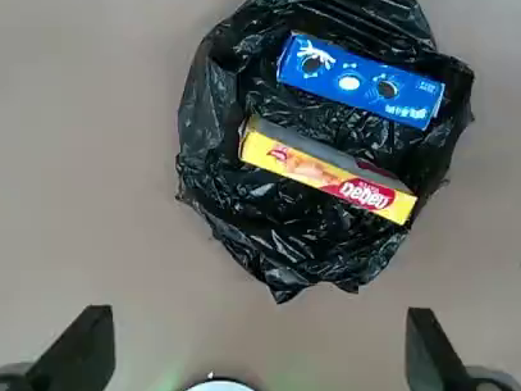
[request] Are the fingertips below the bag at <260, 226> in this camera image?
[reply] Yes.
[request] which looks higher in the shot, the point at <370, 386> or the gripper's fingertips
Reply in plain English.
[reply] In the shot, the gripper's fingertips appear higher than the point at <370, 386>.
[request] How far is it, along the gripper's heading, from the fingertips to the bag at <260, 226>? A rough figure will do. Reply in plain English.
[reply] About 17 inches, forward only.
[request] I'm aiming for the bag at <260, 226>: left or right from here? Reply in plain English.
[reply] Going by the photo, left.
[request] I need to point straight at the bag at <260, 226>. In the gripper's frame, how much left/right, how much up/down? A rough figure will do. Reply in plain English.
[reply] It's 1 inch left and 4 inches down in the gripper's frame.
